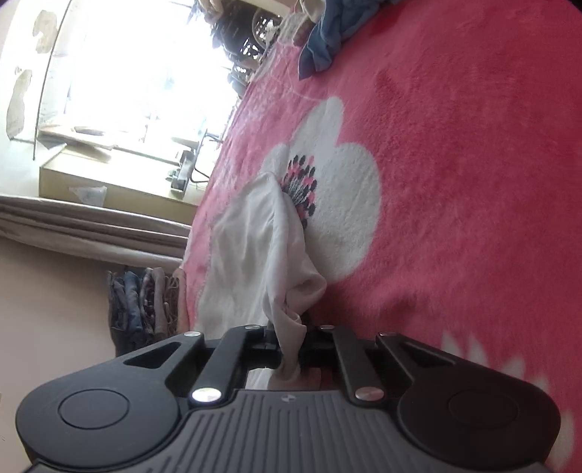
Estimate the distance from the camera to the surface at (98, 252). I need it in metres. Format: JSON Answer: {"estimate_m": 1.37}
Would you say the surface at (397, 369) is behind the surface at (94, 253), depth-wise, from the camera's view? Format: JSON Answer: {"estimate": false}
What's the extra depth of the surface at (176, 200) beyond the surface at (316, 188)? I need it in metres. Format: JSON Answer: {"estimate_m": 1.68}
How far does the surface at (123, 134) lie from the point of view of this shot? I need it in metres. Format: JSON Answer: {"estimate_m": 2.21}
